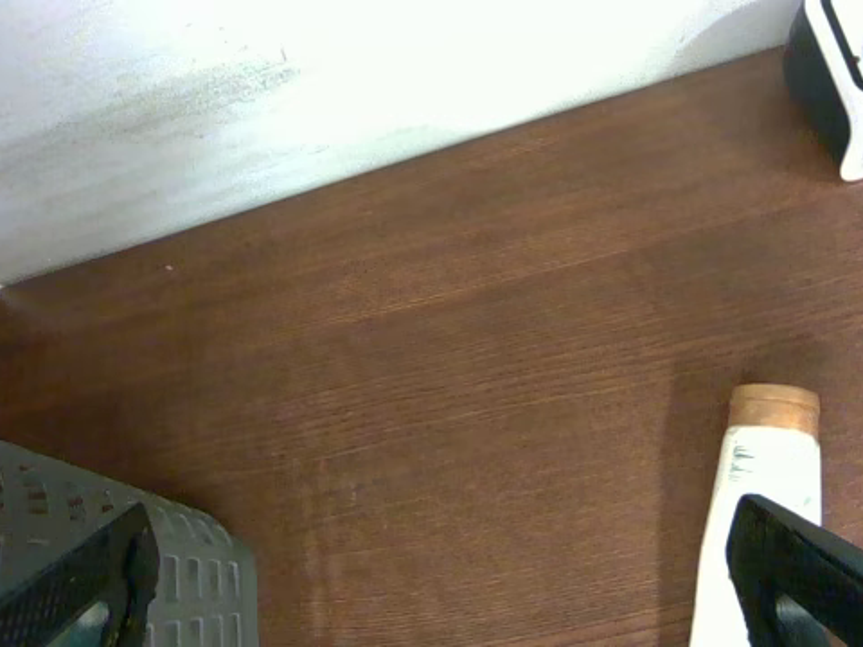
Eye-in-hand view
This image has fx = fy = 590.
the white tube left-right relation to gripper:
right
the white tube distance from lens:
33.2 centimetres
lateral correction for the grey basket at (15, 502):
left
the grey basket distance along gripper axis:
10.5 centimetres
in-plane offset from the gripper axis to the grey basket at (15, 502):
17.1 centimetres left, then 9.3 centimetres down
